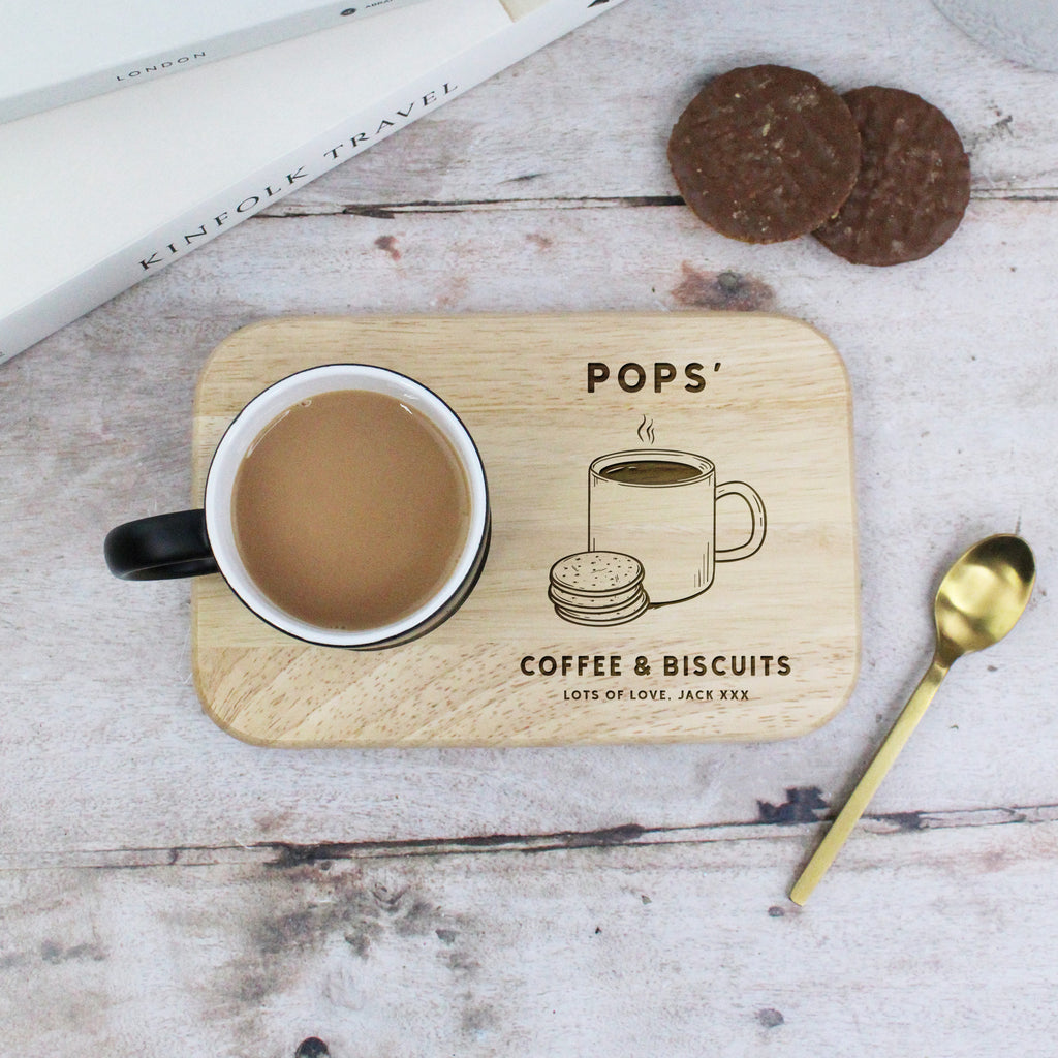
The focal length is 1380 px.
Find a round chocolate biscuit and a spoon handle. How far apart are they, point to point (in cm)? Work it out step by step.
Round chocolate biscuit: at (764, 152), depth ~ 44.1 cm
Spoon handle: at (869, 781), depth ~ 44.9 cm
Difference across the image ~ 20.5 cm
Depth difference = 44.9 - 44.1 = 0.8 cm
Total distance = sqrt(difference across the image**2 + depth difference**2) = sqrt(20.5**2 + 0.8**2) = 20.5 cm
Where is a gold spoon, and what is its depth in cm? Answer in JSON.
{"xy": [959, 632], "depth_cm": 45.1}
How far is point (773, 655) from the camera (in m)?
0.43
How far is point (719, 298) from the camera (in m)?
0.46
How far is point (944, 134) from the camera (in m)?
0.45
